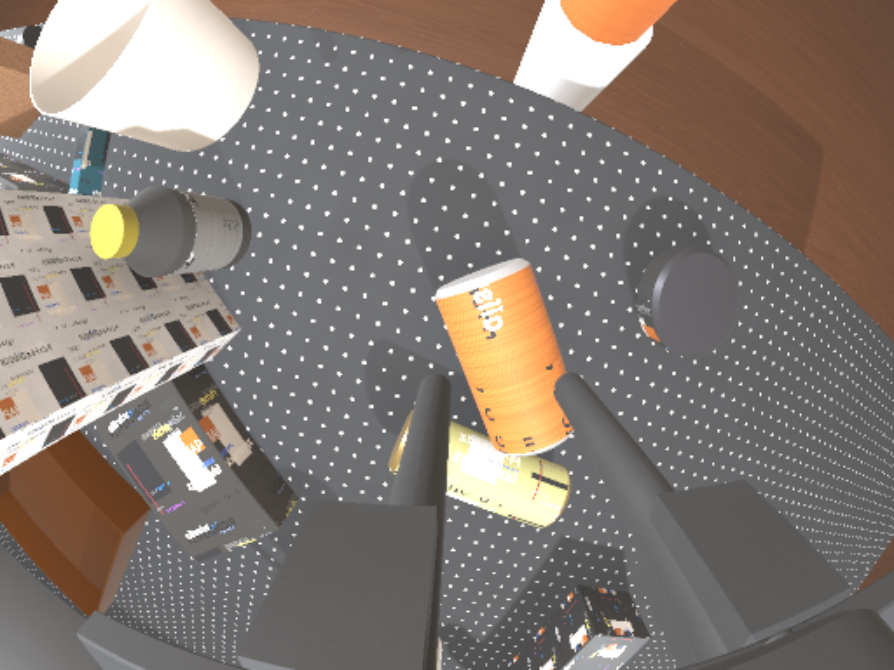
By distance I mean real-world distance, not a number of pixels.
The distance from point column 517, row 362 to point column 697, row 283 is 0.154 metres.
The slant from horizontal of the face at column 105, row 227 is 0 deg.
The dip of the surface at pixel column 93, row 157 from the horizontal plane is 90 deg.
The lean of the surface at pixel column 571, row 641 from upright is 1 deg.
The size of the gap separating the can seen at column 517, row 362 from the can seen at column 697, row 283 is 0.075 metres.
